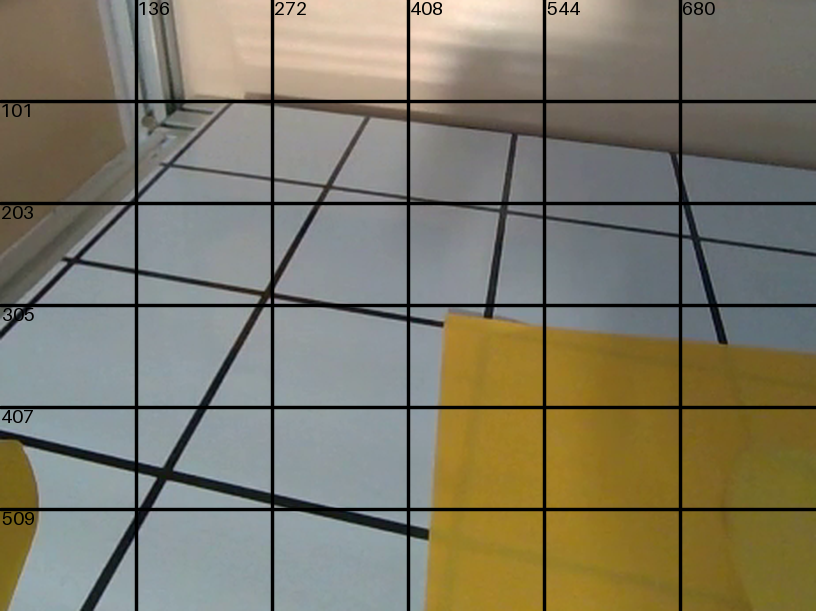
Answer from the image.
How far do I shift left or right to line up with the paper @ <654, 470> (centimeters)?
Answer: right 9.8 cm
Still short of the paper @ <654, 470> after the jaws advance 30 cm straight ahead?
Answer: no
